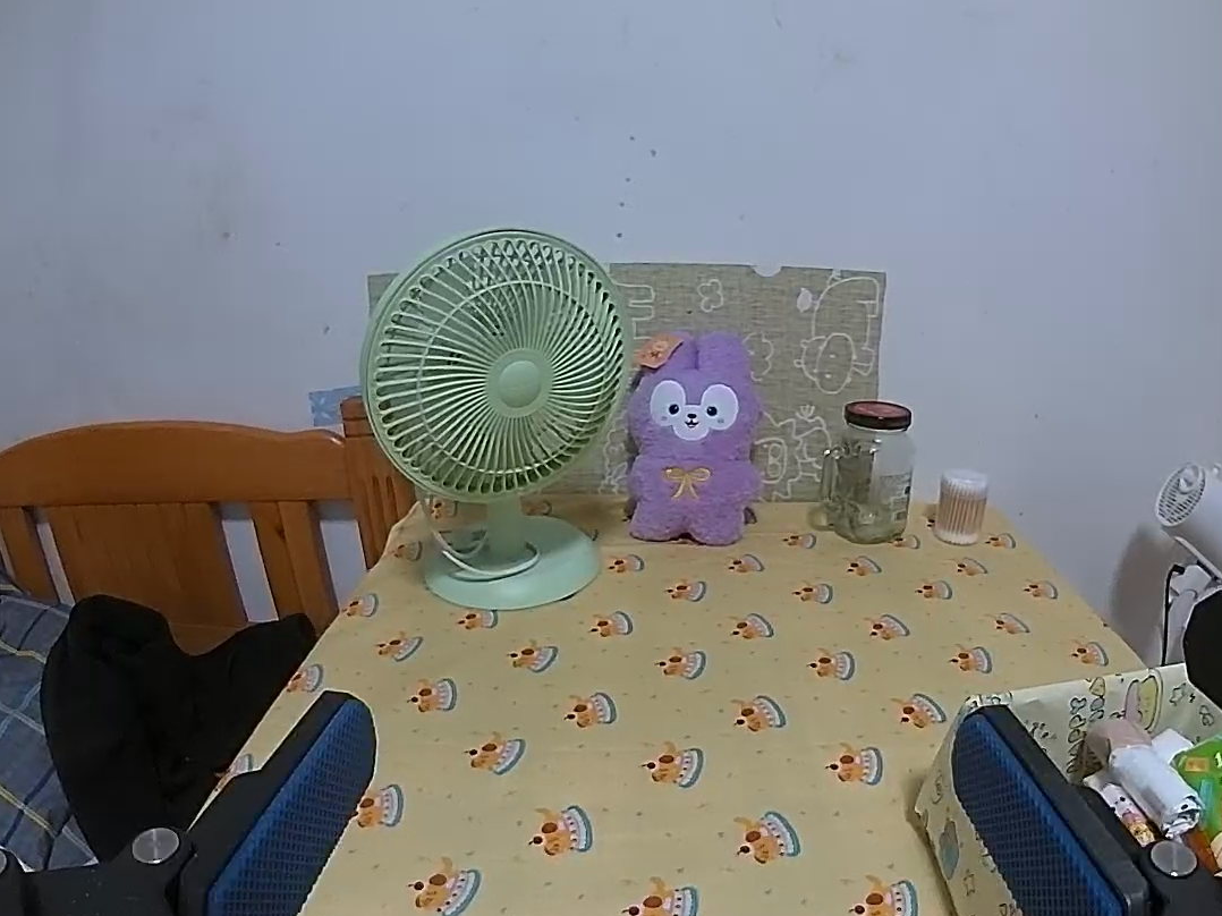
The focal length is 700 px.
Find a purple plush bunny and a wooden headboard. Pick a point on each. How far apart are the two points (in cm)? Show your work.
Purple plush bunny: at (693, 409), depth ≈ 71.3 cm
Wooden headboard: at (126, 501), depth ≈ 78.8 cm
Gap across the image ≈ 80.5 cm
Depth gap = 78.8 − 71.3 = 7.5 cm
Total distance = √(gap across the image² + depth gap²) = √(80.5² + 7.5²) = 80.8 cm
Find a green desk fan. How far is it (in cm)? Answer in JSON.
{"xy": [497, 348], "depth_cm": 48.8}
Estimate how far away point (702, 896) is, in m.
0.325
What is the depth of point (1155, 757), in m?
0.273
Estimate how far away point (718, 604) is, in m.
0.615
